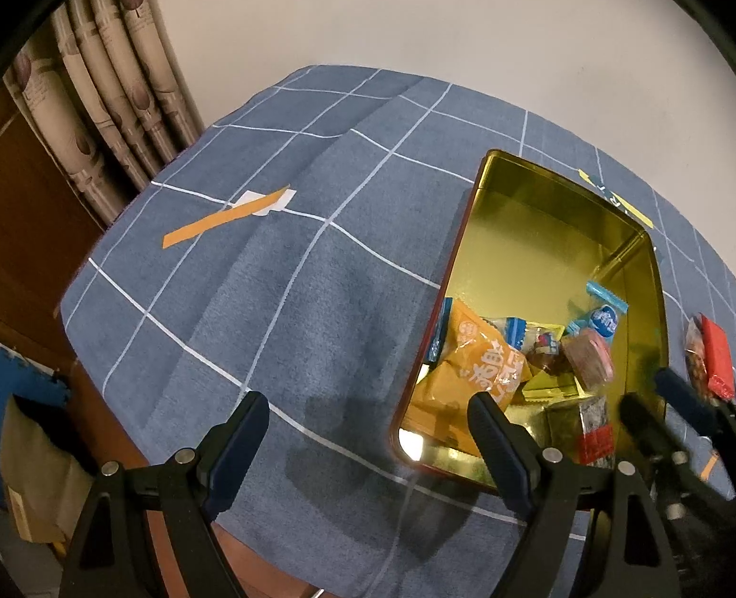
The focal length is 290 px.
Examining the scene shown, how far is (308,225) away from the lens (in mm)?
203

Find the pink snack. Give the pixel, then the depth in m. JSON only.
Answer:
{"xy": [588, 364], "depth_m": 0.129}

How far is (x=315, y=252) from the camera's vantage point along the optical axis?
19.2 centimetres

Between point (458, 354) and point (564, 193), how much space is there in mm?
183

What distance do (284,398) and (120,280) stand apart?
218mm

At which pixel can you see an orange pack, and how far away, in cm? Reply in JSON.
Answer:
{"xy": [484, 364], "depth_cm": 13.9}

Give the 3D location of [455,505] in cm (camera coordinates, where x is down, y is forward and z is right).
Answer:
(11.8, 13.3, 5.1)

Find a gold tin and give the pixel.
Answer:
[458, 260]

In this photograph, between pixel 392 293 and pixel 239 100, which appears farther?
pixel 239 100

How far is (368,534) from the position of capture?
0.12m

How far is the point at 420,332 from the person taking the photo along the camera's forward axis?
0.597 ft

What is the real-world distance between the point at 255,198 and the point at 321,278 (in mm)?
125

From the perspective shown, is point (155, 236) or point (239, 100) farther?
point (239, 100)

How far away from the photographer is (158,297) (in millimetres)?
203

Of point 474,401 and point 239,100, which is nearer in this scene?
point 474,401

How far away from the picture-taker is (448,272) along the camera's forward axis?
5.77 inches

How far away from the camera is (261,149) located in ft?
0.94

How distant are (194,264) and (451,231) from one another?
0.21 meters

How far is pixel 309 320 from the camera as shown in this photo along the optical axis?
0.17m

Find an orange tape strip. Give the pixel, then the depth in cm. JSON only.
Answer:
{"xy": [222, 219], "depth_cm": 23.6}

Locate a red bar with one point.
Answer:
(717, 360)

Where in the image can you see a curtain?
(109, 98)

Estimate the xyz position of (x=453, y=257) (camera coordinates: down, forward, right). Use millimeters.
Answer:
(-22, 151, 45)
